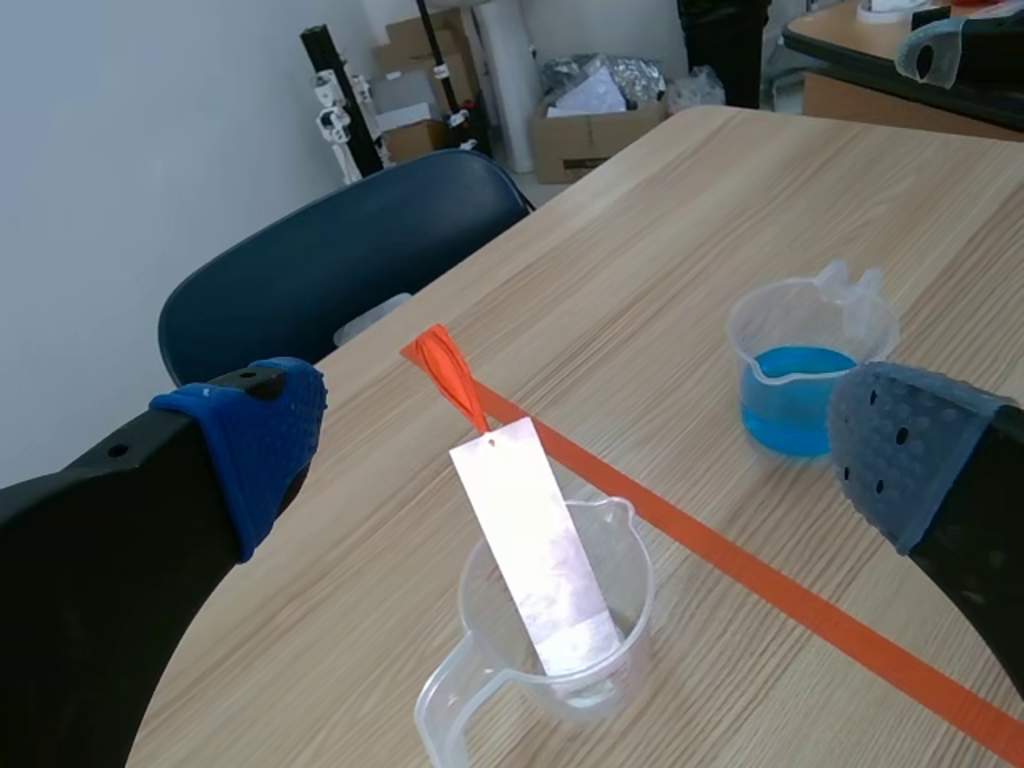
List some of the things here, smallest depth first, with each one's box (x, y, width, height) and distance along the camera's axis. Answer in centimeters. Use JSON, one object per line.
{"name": "orange tape strip", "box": [477, 381, 547, 387], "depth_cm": 28.7}
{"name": "clear plastic measuring cup", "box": [414, 498, 240, 270], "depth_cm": 29.3}
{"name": "white bookmark", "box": [450, 418, 171, 257], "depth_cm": 32.0}
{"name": "clear plastic measuring cup", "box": [728, 261, 171, 195], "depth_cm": 44.0}
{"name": "dark blue chair", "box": [158, 150, 373, 234], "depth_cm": 70.6}
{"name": "cardboard box", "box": [384, 120, 66, 43], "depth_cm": 224.8}
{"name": "cardboard box", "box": [373, 43, 105, 67], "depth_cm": 229.6}
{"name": "black trash bag", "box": [678, 0, 92, 109], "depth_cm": 233.1}
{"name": "silver plastic bag", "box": [541, 54, 125, 50], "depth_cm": 236.8}
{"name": "cardboard box", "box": [531, 102, 136, 82], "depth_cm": 239.5}

